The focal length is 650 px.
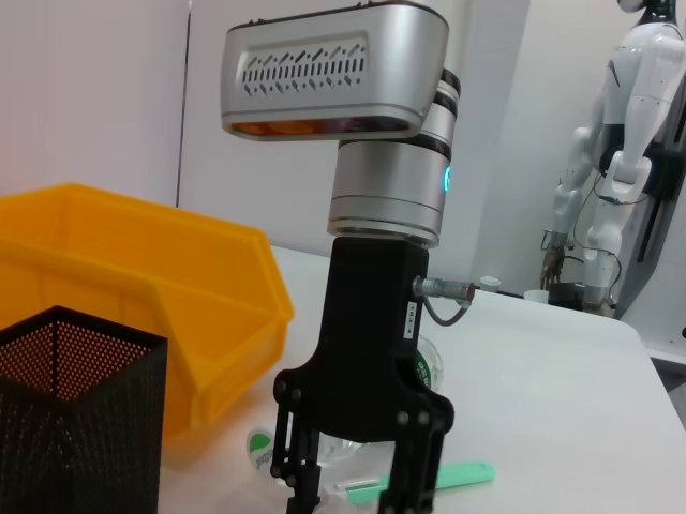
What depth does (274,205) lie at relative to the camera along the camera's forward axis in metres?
0.867

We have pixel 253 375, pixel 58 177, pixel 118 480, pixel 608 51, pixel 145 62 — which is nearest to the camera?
pixel 118 480

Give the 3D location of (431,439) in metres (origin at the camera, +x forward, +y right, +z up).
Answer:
(0.280, 0.041, -0.077)

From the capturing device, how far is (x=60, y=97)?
60.6 centimetres

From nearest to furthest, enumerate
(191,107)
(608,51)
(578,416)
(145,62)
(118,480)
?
(118,480)
(578,416)
(145,62)
(191,107)
(608,51)

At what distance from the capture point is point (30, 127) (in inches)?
22.61

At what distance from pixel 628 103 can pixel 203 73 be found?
1385 millimetres

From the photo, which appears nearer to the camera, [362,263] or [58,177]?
[362,263]

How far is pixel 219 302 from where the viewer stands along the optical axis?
52.4cm

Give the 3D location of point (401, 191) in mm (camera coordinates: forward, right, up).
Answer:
(285, 29, 30)

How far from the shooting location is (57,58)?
590mm

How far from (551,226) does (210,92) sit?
1.852m

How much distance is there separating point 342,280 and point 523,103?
2.376m

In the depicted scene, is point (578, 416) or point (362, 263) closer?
point (362, 263)

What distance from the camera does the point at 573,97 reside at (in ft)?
7.972

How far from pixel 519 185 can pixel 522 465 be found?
2.222 m

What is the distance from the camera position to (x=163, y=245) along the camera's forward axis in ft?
1.748

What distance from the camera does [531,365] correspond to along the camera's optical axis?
628mm

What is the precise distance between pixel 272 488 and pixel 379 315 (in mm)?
179

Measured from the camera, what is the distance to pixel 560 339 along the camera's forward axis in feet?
2.289

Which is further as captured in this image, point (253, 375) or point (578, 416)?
point (578, 416)

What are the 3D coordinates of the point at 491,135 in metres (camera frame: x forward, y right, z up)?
(0.787, 0.186, 0.149)

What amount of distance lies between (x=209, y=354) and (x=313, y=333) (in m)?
0.122
